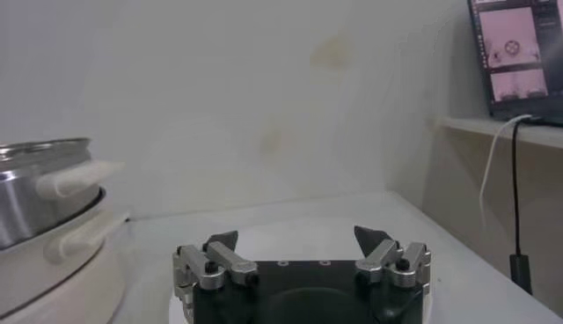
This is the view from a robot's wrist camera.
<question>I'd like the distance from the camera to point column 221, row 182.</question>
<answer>Roughly 26.1 in.</answer>
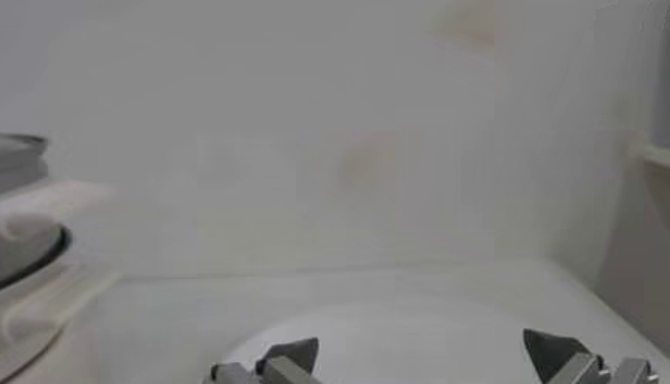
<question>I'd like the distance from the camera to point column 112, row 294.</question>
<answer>Roughly 26.2 in.</answer>
